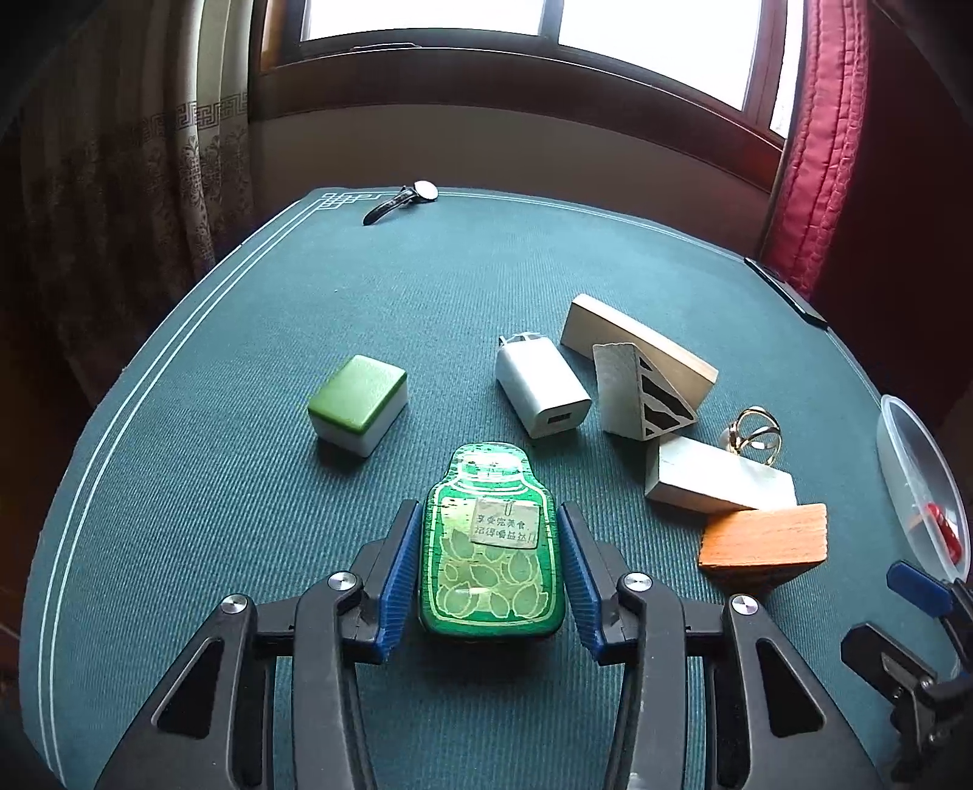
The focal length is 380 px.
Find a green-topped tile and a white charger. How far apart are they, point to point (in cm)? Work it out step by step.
Green-topped tile: at (357, 400), depth ≈ 14.4 cm
White charger: at (540, 389), depth ≈ 15.8 cm
Offset in the image plane ≈ 7.5 cm
Depth offset = 15.8 - 14.4 = 1.4 cm
Total distance = sqrt(offset in the image plane^2 + depth offset^2) = sqrt(7.5^2 + 1.4^2) = 7.6 cm
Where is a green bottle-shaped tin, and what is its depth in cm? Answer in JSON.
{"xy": [489, 547], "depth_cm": 10.1}
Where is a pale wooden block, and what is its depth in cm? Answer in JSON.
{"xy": [632, 356], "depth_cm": 14.1}
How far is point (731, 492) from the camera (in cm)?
14.0
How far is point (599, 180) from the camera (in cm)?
55.3
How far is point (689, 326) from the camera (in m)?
0.26
